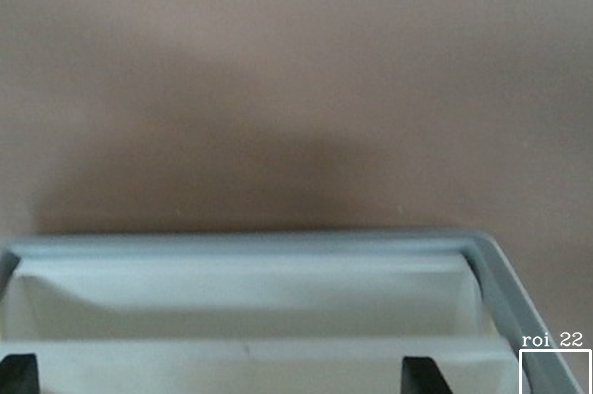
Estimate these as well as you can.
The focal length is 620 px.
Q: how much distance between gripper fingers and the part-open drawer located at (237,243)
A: 18.1 cm
